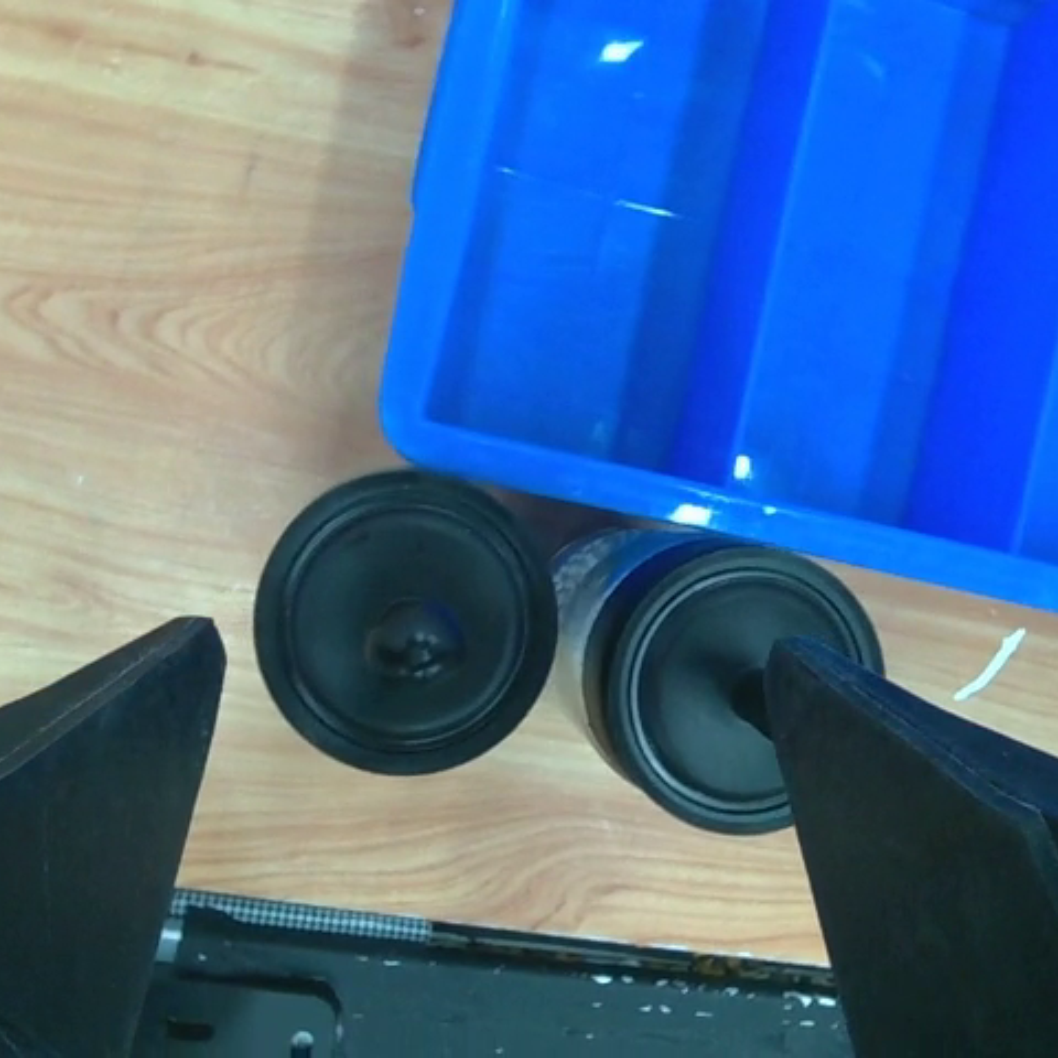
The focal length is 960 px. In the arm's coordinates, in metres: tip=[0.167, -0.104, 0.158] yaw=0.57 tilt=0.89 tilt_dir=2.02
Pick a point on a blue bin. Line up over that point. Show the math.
Blue bin: at (907, 287)
Going straight down, the gripper lands at: (463, 635)
Error right in the picture: about 0.157 m
Error up in the picture: about 0.106 m
Picture right, in the arm's axes = (cos(yaw), sin(yaw)) = (cos(0.57), sin(0.57)) = (0.842, 0.540)
Picture up, in the arm's axes = (-sin(yaw), cos(yaw)) = (-0.540, 0.842)
Move = error right * picture right + error up * picture up = 0.157 * (0.842, 0.540) + 0.106 * (-0.540, 0.842) = (0.075, 0.174) m
New position = tip + move = (0.167, -0.104) + (0.075, 0.174) = (0.242, 0.070) m
Distance to move = sqrt(0.075^2 + 0.174^2) = 0.189 m
Already lined up (within 0.02 m)? 0.189 >= 0.02, so no
